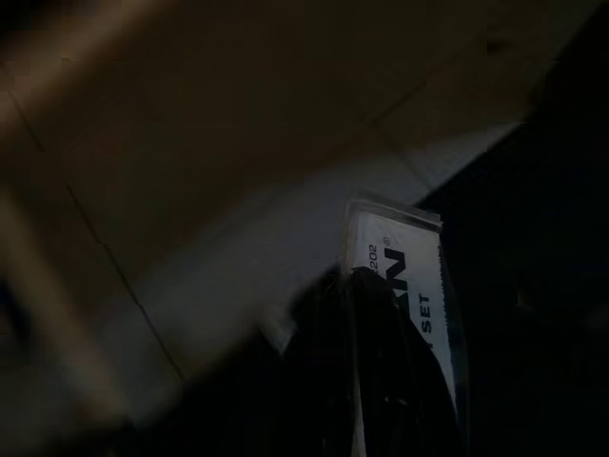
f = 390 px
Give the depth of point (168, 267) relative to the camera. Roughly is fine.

0.81m

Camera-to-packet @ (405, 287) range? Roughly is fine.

0.13m

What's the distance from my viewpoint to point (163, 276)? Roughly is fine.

0.81m

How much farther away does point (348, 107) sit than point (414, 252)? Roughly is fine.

0.69m

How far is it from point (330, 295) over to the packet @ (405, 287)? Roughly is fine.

0.05m

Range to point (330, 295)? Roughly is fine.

0.10m

